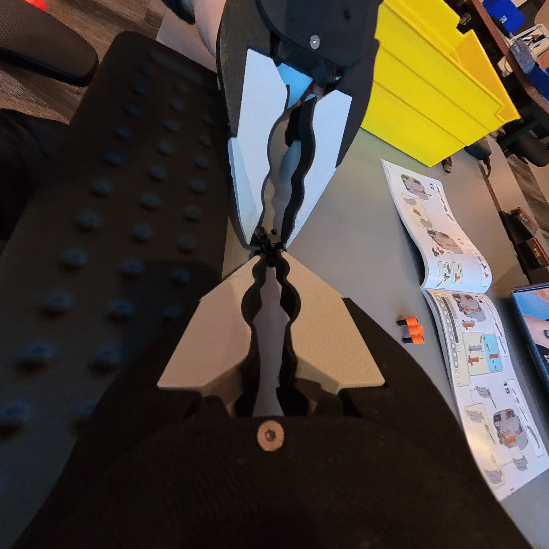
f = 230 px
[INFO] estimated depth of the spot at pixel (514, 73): 150.5 cm
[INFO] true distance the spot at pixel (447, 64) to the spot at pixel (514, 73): 216.3 cm
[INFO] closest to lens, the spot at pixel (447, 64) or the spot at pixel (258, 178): the spot at pixel (258, 178)
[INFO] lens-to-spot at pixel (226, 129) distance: 18.3 cm
